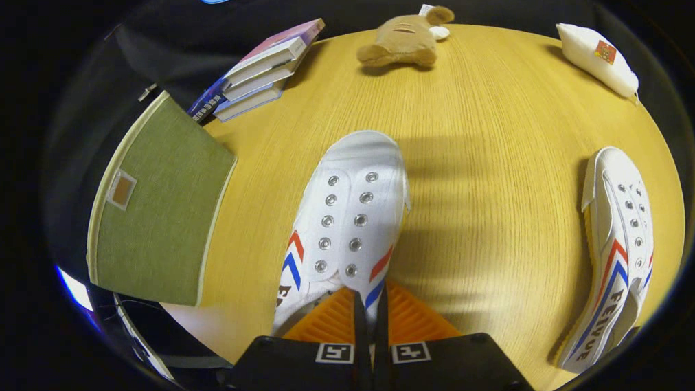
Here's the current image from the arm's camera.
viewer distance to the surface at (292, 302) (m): 0.132
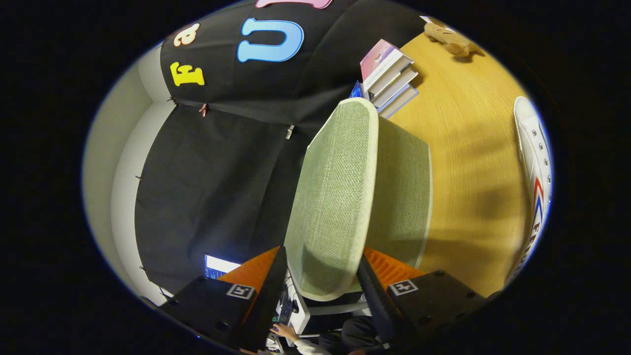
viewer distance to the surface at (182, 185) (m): 0.832
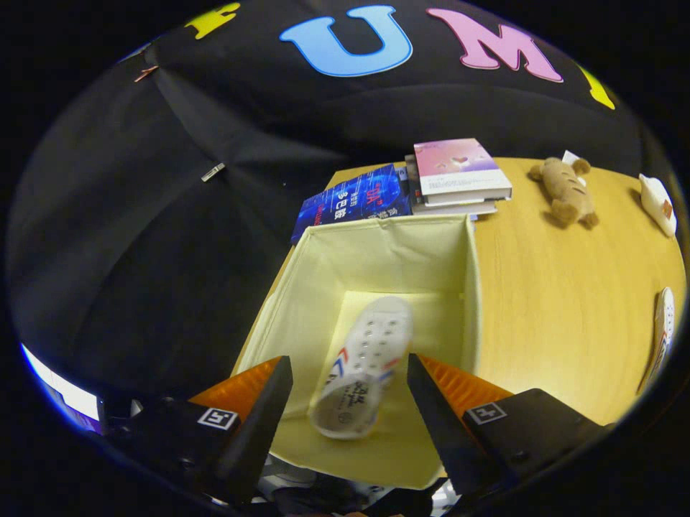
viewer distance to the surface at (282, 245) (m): 1.075
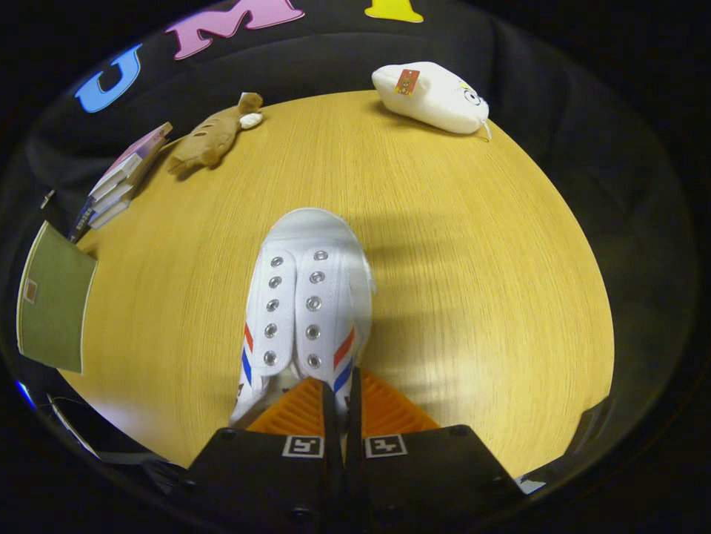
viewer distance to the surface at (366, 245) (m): 0.212
